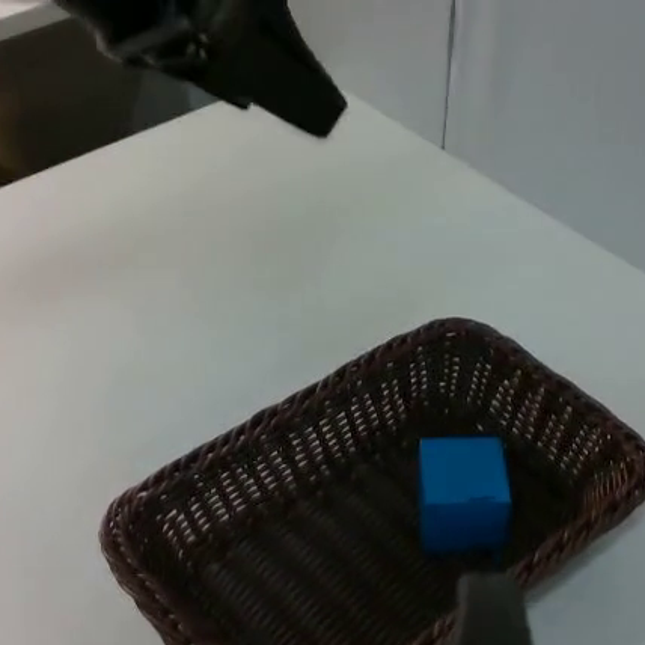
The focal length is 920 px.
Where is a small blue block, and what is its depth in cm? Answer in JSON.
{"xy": [466, 493], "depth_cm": 53.4}
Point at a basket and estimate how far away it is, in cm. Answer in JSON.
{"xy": [269, 553], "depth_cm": 57.2}
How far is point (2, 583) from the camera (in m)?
0.568
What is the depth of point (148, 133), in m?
0.918
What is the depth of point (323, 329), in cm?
72.8
